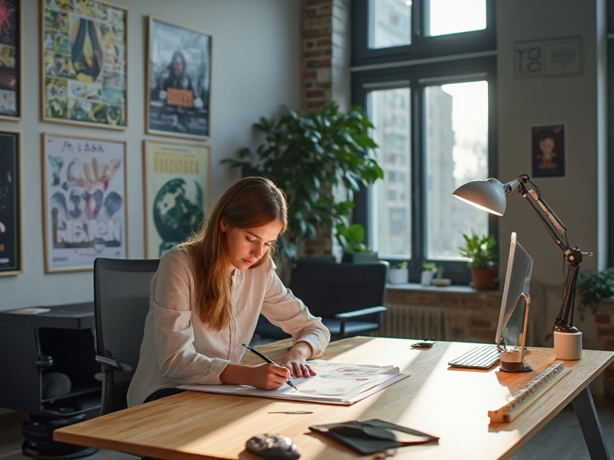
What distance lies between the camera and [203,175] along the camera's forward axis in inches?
185

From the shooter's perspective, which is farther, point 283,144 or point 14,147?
point 283,144

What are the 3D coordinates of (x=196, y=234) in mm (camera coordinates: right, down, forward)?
(-356, 15, 2347)

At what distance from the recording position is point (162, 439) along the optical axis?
4.49 feet

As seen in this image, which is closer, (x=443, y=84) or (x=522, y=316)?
(x=522, y=316)

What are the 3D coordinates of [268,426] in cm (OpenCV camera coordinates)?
(-8, 39, 146)

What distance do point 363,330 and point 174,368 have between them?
222cm

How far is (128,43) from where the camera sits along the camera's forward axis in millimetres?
4216

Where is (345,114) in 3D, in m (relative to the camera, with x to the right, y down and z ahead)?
(0.25, -0.76, 4.79)

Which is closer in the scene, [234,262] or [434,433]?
[434,433]

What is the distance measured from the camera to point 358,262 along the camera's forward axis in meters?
4.67

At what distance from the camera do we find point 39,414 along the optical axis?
3.32 m

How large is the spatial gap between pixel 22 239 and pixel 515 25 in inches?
125

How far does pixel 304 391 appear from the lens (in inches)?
68.9

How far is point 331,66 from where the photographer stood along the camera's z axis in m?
5.32

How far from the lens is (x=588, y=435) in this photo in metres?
2.42

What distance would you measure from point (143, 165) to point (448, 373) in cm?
279

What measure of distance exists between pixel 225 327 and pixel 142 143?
96.1 inches

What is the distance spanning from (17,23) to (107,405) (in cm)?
221

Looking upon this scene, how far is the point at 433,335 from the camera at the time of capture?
4837 millimetres

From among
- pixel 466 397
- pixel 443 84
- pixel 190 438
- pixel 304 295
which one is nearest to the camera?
pixel 190 438

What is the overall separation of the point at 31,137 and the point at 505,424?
3.05 meters

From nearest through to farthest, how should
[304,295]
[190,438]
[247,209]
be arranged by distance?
[190,438] → [247,209] → [304,295]
